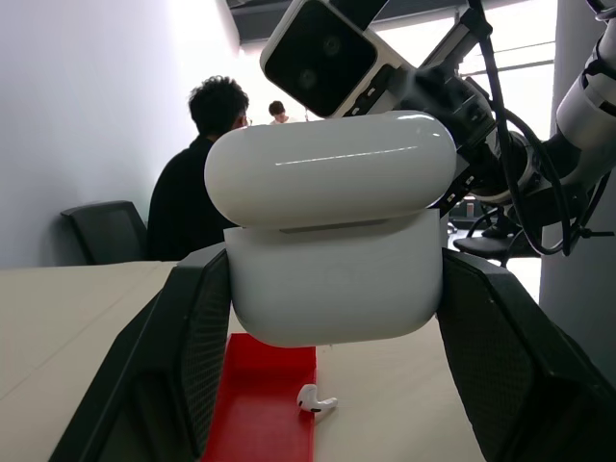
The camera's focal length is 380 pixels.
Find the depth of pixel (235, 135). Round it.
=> 3 inches.
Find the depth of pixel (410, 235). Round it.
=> 3 inches.
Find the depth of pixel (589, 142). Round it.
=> 11 inches.
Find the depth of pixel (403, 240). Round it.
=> 3 inches.
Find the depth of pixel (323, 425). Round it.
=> 10 inches.
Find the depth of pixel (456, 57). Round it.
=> 7 inches.
